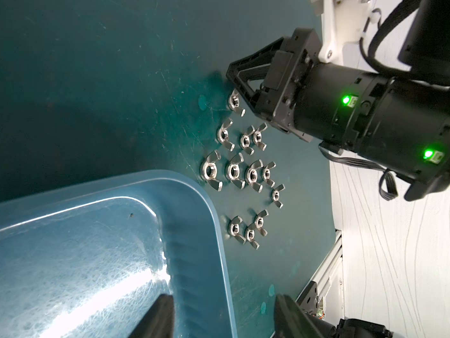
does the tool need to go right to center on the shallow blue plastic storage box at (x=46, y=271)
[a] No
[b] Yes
a
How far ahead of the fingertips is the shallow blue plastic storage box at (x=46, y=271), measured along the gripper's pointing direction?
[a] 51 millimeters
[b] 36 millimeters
b
